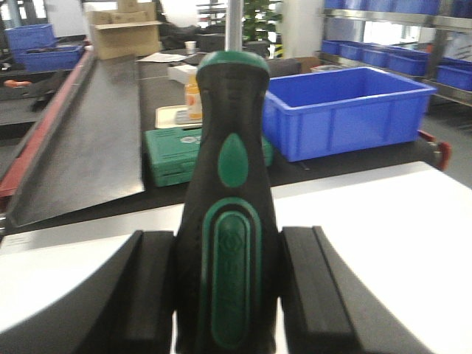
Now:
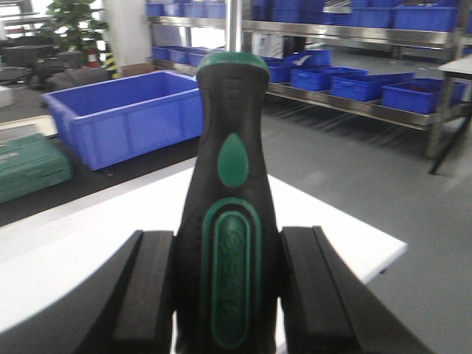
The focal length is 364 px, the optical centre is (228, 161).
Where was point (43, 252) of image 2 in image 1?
hidden
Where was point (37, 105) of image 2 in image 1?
hidden
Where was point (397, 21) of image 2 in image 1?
out of view
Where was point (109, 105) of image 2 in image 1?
[304, 98]
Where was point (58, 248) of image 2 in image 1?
hidden
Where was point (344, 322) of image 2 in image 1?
on the gripper
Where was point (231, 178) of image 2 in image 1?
moved
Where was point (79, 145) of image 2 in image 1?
[281, 135]
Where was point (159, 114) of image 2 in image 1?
[365, 114]
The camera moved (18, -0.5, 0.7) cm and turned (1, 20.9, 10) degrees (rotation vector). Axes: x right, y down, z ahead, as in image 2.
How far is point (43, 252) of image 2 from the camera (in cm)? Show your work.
Same point in image 1: hidden, so can't triangulate
Depth ≈ 81.2 cm
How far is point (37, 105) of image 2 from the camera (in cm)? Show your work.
Same point in image 1: hidden, so can't triangulate
Depth ≈ 168.4 cm
